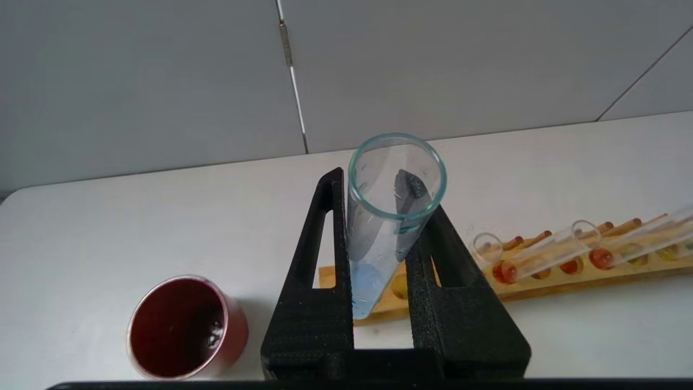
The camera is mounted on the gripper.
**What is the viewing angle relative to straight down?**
Approx. 27°

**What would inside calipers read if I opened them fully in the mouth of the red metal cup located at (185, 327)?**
Approx. 3.0 in

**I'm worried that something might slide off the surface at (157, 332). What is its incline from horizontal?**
Approx. 86°

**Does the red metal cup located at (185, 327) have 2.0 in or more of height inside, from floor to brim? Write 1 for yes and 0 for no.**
1

